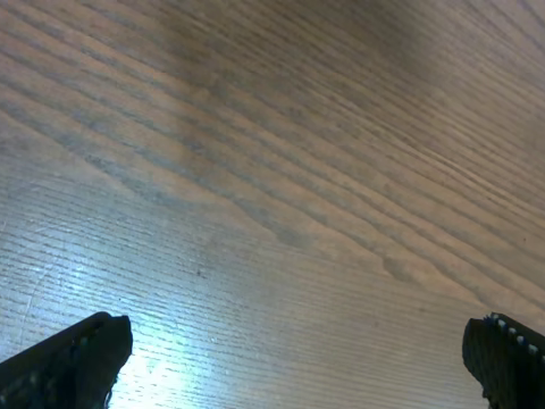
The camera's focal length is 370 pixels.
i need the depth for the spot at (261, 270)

The estimated depth of the spot at (261, 270) from the camera is 237 mm.

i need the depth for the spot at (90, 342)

The estimated depth of the spot at (90, 342) from the camera is 87 mm.

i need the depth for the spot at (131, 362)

The estimated depth of the spot at (131, 362) from the camera is 228 mm.

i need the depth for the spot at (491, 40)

The estimated depth of the spot at (491, 40) from the camera is 247 mm.

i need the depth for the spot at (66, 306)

The estimated depth of the spot at (66, 306) from the camera is 215 mm.

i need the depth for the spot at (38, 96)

The estimated depth of the spot at (38, 96) from the camera is 195 mm.

